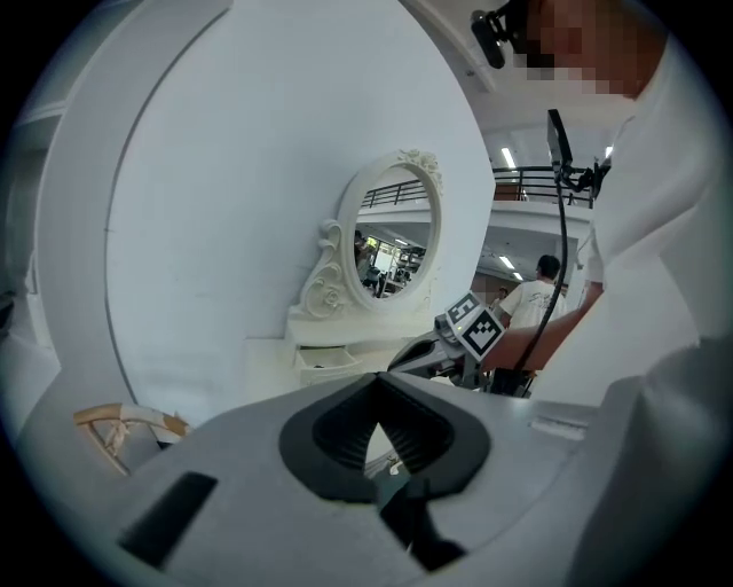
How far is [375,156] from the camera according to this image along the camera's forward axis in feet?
1.836

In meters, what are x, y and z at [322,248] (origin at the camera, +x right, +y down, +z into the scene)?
(-0.160, -0.148, 0.552)

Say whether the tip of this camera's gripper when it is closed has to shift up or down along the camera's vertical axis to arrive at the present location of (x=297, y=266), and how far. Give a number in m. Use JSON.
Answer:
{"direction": "up", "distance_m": 0.141}

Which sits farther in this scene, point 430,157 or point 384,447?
point 430,157

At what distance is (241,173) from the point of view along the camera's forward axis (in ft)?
1.221

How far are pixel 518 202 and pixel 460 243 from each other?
9.573 ft

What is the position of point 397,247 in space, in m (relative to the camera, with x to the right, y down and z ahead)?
(0.131, -0.219, 0.807)

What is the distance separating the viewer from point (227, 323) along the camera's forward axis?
471 millimetres

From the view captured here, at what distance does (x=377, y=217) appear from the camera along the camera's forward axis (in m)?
0.684

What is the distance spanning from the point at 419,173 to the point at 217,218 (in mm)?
818

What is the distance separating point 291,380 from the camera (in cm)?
42.1

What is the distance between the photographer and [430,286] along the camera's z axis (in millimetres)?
973

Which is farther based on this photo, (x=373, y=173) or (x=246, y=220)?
(x=373, y=173)

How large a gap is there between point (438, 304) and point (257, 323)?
3.312 ft

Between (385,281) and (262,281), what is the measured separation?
52.1 centimetres

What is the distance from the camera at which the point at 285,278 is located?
1.770 ft

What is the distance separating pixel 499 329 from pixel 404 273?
67.6 centimetres

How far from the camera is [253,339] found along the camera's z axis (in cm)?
53.0

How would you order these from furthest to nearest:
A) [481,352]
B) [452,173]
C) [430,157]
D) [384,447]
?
[452,173] → [430,157] → [384,447] → [481,352]

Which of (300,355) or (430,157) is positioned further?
(430,157)

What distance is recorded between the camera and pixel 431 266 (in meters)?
0.921

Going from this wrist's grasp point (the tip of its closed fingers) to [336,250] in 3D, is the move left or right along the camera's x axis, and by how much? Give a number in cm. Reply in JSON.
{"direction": "left", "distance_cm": 12.1}

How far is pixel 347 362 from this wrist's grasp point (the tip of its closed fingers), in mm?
417

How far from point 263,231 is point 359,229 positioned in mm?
338

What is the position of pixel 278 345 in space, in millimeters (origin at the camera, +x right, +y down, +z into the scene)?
(-322, 186, 552)

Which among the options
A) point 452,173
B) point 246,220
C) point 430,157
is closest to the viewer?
point 246,220

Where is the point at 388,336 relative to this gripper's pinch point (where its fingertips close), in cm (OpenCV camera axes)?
(6.8, 12.9, 59.2)
